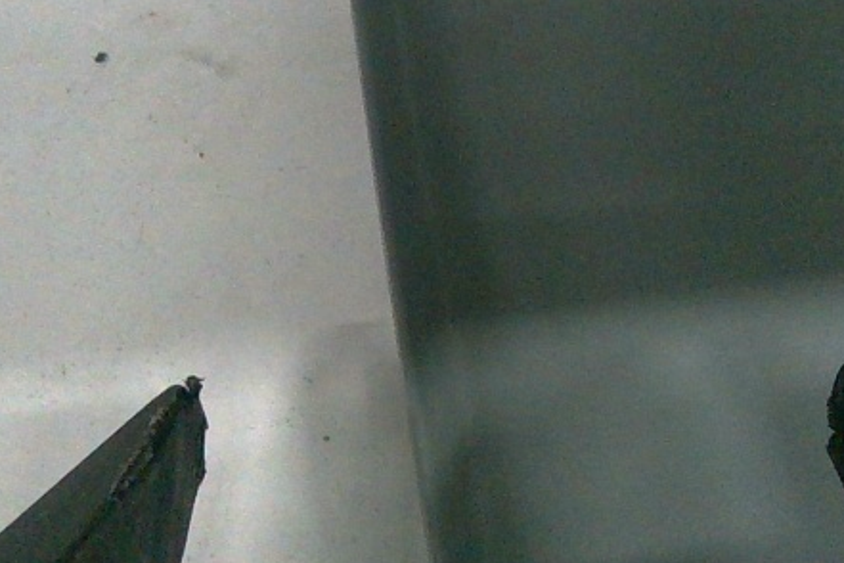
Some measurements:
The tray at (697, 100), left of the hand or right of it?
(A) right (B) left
(A) right
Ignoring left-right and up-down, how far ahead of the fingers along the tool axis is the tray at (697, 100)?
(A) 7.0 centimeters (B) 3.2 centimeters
(A) 7.0 centimeters
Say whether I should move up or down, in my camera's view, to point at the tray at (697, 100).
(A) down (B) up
(B) up
